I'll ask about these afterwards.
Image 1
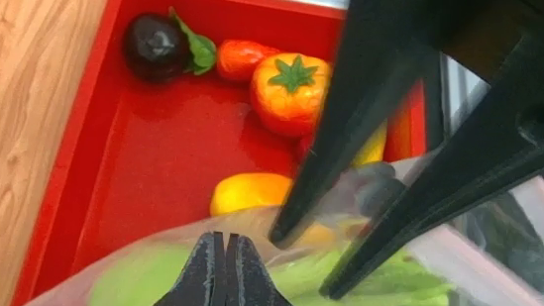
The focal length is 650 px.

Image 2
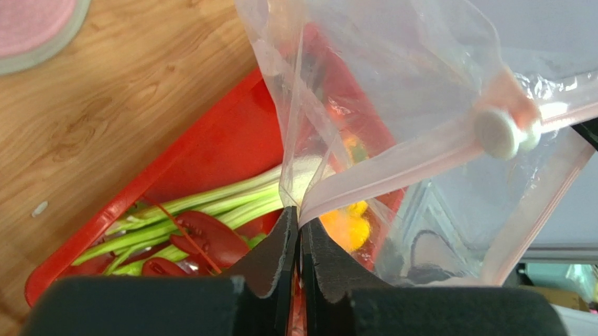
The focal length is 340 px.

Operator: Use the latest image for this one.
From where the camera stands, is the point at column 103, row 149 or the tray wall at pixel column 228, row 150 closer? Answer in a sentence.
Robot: Of the two, the point at column 103, row 149 and the tray wall at pixel column 228, row 150, the one nearest the camera is the point at column 103, row 149.
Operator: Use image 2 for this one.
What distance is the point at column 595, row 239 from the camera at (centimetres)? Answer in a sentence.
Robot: The depth of the point at column 595, row 239 is 64.6 centimeters.
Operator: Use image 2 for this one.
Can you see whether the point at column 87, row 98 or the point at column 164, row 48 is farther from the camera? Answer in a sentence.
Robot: Out of the point at column 87, row 98 and the point at column 164, row 48, the one further from the camera is the point at column 164, row 48.
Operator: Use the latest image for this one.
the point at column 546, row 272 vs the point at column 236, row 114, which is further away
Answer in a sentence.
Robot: Ranking the point at column 546, row 272 and the point at column 236, row 114 by depth, the farther comes out as the point at column 546, row 272.
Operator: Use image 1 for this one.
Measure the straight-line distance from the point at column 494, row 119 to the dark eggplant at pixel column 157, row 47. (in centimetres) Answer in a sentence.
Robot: Taking depth into account, the point at column 494, row 119 and the dark eggplant at pixel column 157, row 47 are 48.3 centimeters apart.
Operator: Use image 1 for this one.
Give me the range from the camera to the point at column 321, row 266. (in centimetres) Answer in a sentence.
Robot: The point at column 321, row 266 sits 19.0 centimeters from the camera.
